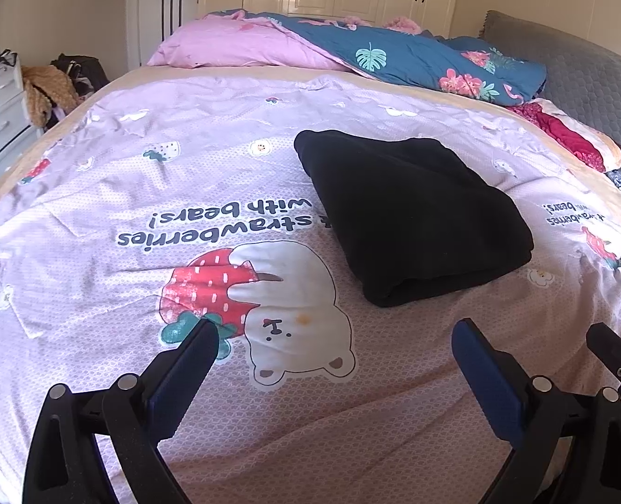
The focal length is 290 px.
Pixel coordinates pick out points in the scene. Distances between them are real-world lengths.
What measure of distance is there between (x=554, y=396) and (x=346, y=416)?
0.13 metres

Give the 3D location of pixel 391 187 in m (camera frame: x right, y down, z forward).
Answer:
(0.077, -0.061, 0.260)

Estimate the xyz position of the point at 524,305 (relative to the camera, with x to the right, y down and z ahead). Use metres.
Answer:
(0.206, 0.055, 0.220)

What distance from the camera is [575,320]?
0.646 ft

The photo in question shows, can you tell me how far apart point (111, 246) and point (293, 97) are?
1.647 feet

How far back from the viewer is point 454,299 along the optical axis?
23.4cm

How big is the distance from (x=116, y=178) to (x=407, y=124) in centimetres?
53.5

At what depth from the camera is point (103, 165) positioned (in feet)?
1.07

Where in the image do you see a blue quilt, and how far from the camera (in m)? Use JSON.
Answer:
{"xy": [419, 59], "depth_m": 0.828}

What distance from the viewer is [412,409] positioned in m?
0.16

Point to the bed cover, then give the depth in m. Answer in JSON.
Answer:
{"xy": [248, 171], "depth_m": 0.357}

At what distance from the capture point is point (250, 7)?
179.0cm

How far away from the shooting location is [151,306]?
0.21 m

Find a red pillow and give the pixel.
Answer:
(572, 133)

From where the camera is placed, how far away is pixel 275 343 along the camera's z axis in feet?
0.66

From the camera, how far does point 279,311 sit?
22.2 cm

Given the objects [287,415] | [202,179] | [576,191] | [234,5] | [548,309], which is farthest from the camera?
[234,5]

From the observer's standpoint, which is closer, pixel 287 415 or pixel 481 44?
pixel 287 415

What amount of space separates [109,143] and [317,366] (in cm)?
49.4

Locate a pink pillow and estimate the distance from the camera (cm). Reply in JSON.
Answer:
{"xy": [241, 42], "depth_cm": 89.6}

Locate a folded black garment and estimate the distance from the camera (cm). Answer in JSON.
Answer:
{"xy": [409, 212], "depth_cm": 23.8}

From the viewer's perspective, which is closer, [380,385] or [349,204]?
[380,385]
